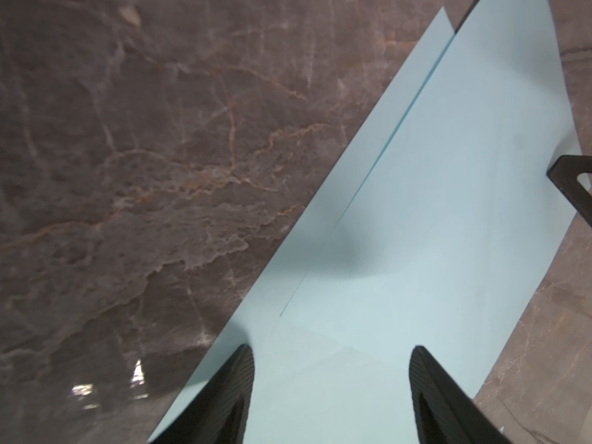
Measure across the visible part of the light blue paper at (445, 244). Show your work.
True size ≈ 18.5 cm
Edges: (376, 358), (559, 59)
Size in the image = √((559 − 376)² + (358 − 59)²) = 351 px
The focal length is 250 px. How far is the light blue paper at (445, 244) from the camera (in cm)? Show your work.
Depth = focal length × true size ÷ size in the image = 250 × 18.5 ÷ 351 = 13.2 cm
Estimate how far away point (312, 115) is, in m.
0.09
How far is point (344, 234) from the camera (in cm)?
10.3
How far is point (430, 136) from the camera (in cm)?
11.0
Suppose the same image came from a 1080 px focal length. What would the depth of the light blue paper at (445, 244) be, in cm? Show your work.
Depth = focal length × true size ÷ size in the image = 1080 × 18.5 ÷ 351 = 56.9 cm
